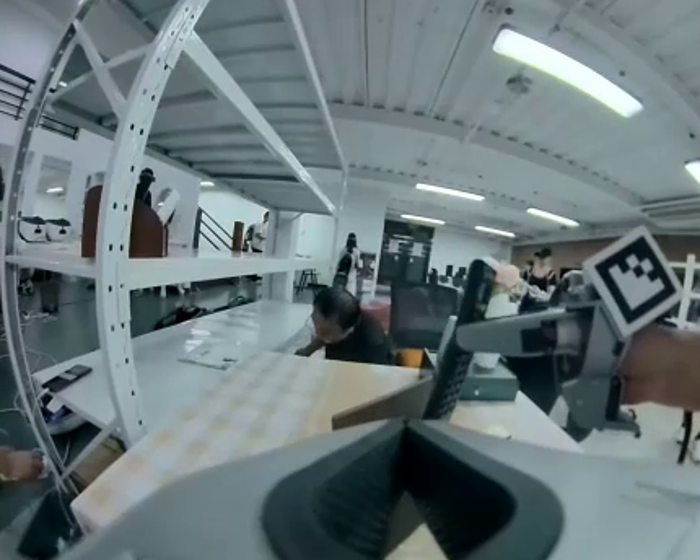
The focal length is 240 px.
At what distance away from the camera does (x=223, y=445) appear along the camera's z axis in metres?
0.333

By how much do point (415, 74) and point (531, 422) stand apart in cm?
274.9

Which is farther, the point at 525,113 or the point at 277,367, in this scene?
the point at 525,113

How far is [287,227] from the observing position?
228.8cm

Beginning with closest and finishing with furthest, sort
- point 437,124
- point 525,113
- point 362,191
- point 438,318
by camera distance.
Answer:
point 438,318, point 525,113, point 437,124, point 362,191

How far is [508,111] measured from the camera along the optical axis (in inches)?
79.44

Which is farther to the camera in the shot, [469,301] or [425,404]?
[425,404]

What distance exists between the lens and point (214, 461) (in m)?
0.294

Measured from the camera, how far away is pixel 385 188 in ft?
15.415

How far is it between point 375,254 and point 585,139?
12.459 feet

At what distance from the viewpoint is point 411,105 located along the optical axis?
2.429m

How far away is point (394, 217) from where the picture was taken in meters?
4.685

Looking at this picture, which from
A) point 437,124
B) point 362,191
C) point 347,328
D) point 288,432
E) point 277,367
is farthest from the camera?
point 362,191

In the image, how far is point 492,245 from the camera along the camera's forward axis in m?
4.423

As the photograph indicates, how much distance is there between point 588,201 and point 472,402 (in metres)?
5.011

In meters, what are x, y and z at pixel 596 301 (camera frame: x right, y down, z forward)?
(0.176, 0.012, 0.123)

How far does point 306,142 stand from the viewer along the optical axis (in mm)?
1669

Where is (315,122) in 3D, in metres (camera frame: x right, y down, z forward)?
(-0.234, -0.944, 1.380)

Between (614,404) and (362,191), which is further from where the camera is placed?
(362,191)

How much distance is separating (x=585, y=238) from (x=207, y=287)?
723.8cm

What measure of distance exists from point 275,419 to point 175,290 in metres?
3.773

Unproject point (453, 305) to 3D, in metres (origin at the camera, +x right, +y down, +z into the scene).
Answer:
(0.686, 0.164, 1.532)

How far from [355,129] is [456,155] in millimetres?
1532
